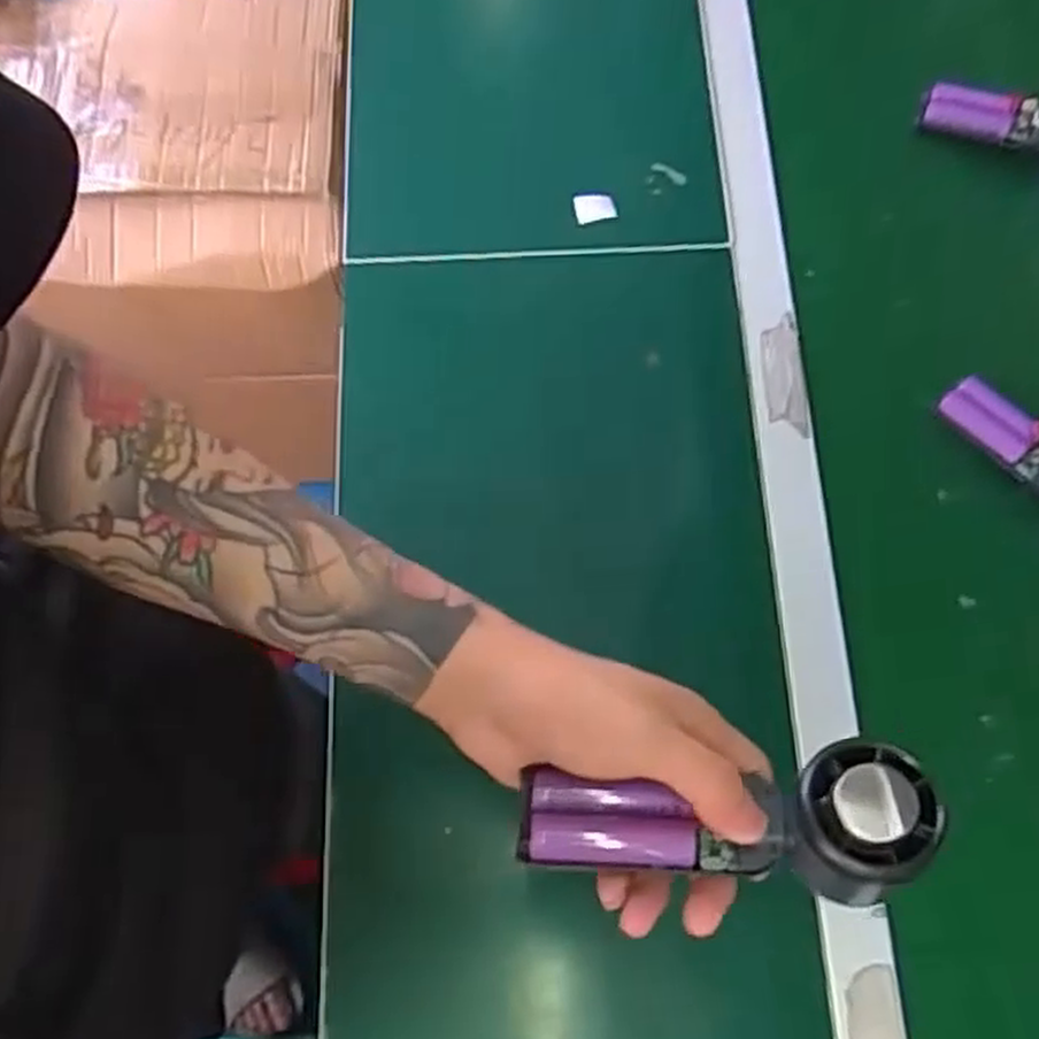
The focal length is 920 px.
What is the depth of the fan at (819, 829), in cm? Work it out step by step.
Edge pixels: (522, 780), (944, 834)
Actual size ≈ 17.1 cm
Size in pixels = √((944 − 522)² + (834 − 780)²) = 425 px
Distance = focal length × actual size / size in pixels = 920 × 17.1 / 425 = 37.0 cm
